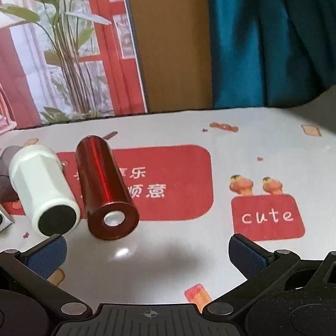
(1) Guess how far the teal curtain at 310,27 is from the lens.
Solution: 0.347 m, roughly.
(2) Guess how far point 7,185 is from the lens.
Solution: 0.362 m, roughly.
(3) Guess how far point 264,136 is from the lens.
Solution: 0.453 m, roughly.
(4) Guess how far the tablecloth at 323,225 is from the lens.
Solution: 0.273 m, roughly.
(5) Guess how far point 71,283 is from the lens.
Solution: 0.252 m, roughly.
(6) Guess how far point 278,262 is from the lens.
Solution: 0.081 m, roughly.
